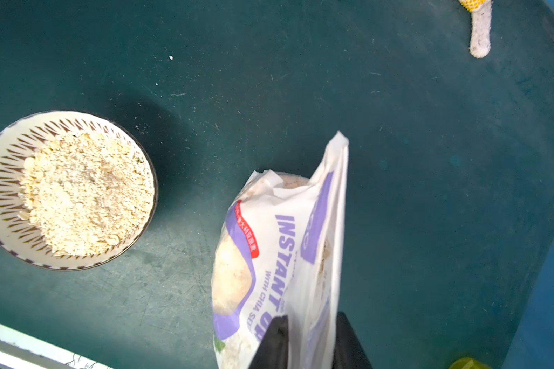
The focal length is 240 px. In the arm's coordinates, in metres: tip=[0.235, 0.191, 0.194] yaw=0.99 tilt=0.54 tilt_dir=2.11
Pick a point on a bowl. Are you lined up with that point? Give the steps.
Bowl: pixel (33, 134)
Spot straight below the gripper: (302, 334)
Offset right in the image ≈ -0.181 m
Offset up in the image ≈ 0.097 m
Image right, in the arm's axes = (cos(yaw), sin(yaw)) = (cos(0.99), sin(0.99)) = (0.549, 0.836)
Image up, in the arm's axes = (-sin(yaw), cos(yaw)) = (-0.836, 0.549)
Move = offset right * image right + offset up * image up = -0.181 * (0.549, 0.836) + 0.097 * (-0.836, 0.549) = (-0.180, -0.098) m
Goal = tip + move = (0.235, 0.191) + (-0.180, -0.098) = (0.055, 0.093) m
Length of the move = sqrt((-0.180)^2 + (-0.098)^2) = 0.205 m
Lined up (within 0.02 m)? 0.205 >= 0.02, so no
